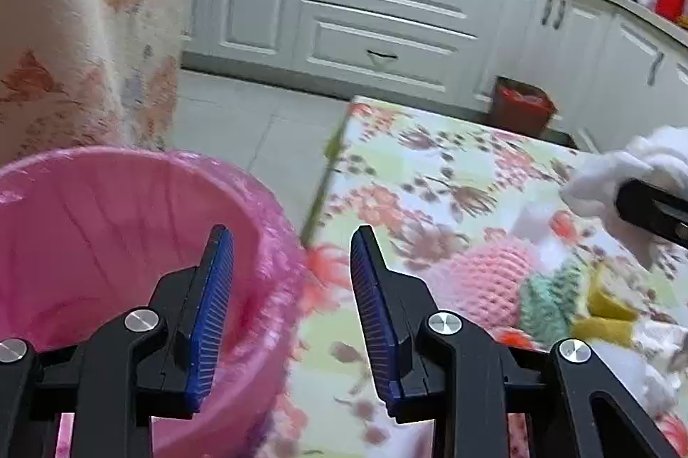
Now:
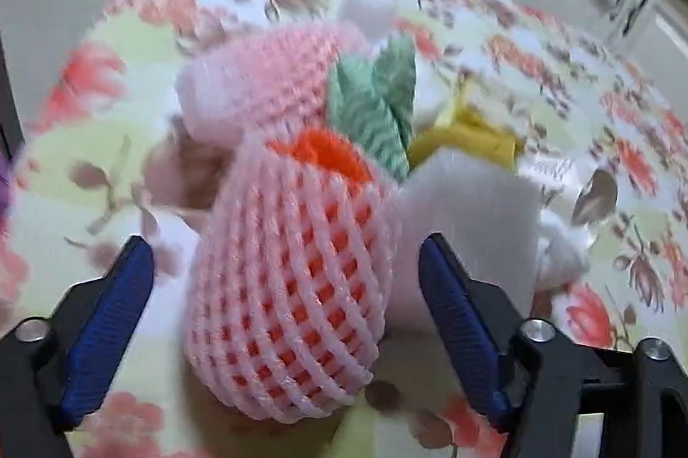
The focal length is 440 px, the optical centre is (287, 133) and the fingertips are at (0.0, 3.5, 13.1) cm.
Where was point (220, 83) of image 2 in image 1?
[450, 295]
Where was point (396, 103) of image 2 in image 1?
[565, 310]
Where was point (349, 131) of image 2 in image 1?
[536, 328]
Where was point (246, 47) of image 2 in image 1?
[461, 264]
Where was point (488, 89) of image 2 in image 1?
[615, 270]
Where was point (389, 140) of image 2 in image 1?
[559, 334]
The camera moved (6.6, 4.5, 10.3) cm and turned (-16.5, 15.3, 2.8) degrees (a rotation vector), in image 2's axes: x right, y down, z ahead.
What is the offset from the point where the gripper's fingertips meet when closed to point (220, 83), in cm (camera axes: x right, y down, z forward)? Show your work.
Same point in image 1: (450, 295)
Lens distortion: too large to triangulate
Estimated depth ≈ 20.1 cm
Right of the camera = (x - centre x) · depth / focal length = (220 - 287) · 20.1 / 440 = -3.1 cm
Down from the camera = (y - centre y) · depth / focal length = (83 - 133) · 20.1 / 440 = -2.3 cm
From the fingertips = (right, down, depth) - fingertips = (-3.1, -2.3, 20.1) - (0.0, 3.5, 13.1) = (-3.1, -5.8, 7.0) cm
Between the fingers? no
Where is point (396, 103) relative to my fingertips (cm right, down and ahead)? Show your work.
Same point in image 1: (565, 310)
Lens distortion: too large to triangulate
Estimated depth ≈ 18.2 cm
Right of the camera = (x - centre x) · depth / focal length = (396 - 287) · 18.2 / 440 = 4.5 cm
Down from the camera = (y - centre y) · depth / focal length = (103 - 133) · 18.2 / 440 = -1.2 cm
From the fingertips = (right, down, depth) - fingertips = (4.5, -1.2, 18.2) - (0.0, 3.5, 13.1) = (4.5, -4.7, 5.1) cm
Between the fingers? no
